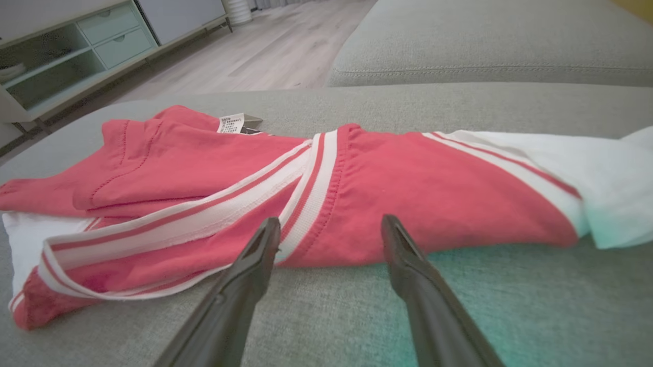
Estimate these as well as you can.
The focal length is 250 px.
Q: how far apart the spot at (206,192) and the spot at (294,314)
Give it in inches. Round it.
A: 4 in
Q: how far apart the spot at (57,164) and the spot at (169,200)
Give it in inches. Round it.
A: 10 in
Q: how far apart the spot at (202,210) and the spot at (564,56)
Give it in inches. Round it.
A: 20 in
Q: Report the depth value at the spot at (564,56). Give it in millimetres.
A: 339 mm
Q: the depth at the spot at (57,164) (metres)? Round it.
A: 0.28 m
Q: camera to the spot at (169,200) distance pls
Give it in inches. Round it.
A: 6 in
